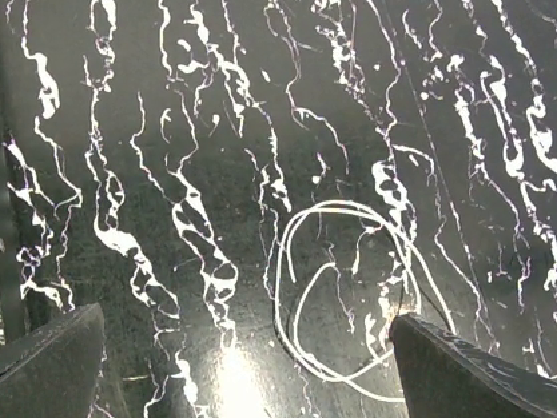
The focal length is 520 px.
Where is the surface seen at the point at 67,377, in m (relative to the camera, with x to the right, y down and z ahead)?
(-0.048, 0.038, 0.113)

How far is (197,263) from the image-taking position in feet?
1.201

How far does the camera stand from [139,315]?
0.343 m

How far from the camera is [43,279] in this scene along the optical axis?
0.334 meters

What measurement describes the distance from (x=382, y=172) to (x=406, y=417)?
0.191m

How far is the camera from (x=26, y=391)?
9.1 centimetres

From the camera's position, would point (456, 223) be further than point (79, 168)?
Yes

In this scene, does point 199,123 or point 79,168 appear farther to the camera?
point 199,123

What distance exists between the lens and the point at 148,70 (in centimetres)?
40.7

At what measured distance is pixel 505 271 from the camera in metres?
0.432

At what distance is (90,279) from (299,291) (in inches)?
5.80

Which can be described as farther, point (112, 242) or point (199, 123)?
point (199, 123)

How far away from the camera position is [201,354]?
346 millimetres

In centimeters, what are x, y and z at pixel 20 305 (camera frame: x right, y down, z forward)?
(-15.3, 5.7, 29.7)

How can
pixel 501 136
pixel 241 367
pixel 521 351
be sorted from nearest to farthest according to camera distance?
pixel 241 367 < pixel 521 351 < pixel 501 136

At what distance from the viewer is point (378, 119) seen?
0.449 meters

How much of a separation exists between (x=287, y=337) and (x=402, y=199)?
0.150 meters

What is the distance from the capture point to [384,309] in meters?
0.392

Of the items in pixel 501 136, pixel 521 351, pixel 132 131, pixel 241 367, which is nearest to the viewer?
pixel 241 367

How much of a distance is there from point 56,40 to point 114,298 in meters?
0.201

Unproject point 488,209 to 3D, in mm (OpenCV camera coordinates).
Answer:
(177, 1, 449)

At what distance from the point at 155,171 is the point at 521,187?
0.314 meters

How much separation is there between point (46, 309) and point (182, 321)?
0.089 meters
